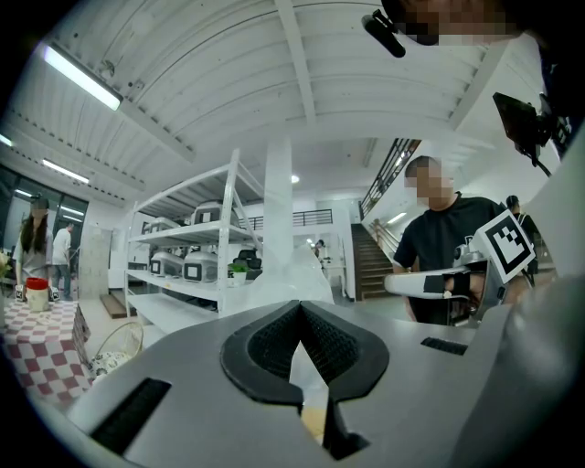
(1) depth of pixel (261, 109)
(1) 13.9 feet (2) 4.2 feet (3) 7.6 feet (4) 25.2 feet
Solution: 2
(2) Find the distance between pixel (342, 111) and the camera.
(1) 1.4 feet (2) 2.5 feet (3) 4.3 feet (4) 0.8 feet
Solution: 3
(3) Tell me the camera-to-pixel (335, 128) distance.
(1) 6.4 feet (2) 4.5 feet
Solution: 2
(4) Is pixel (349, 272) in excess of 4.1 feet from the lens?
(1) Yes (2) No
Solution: 1
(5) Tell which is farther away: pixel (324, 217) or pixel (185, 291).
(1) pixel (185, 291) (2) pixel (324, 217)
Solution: 2
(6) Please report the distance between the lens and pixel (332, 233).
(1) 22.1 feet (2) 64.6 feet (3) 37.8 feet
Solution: 1
